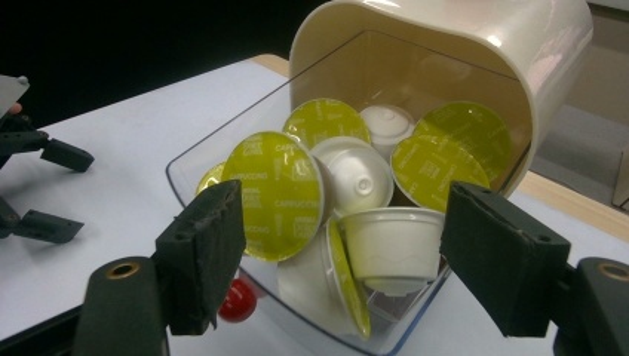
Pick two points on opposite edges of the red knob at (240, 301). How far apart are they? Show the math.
Actual size ≈ 1.5 cm
Edge pixels: (231, 322), (248, 285)
Size in pixels = √((248 - 231)² + (322 - 285)²) = 41 px
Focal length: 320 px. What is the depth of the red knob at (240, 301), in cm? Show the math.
Depth = focal length × actual size / size in pixels = 320 × 1.5 / 41 = 11.7 cm
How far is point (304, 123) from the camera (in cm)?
18.1
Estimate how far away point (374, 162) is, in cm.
15.6
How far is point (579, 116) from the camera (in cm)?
195.1
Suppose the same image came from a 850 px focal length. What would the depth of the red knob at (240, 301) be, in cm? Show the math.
Depth = focal length × actual size / size in pixels = 850 × 1.5 / 41 = 31.1 cm
